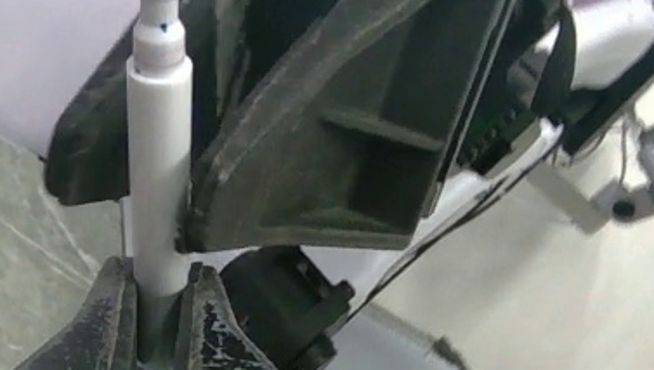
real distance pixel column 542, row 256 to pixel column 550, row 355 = 0.8 feet.
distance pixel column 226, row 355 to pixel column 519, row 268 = 3.9 feet.
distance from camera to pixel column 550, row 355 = 4.5 feet.
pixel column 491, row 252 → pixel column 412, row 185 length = 3.5 feet.
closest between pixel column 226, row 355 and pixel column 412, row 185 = Pixel column 226, row 355.
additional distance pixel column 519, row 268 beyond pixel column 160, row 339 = 3.7 feet.
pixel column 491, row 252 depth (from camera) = 3.9 feet.
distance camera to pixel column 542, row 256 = 4.1 feet.
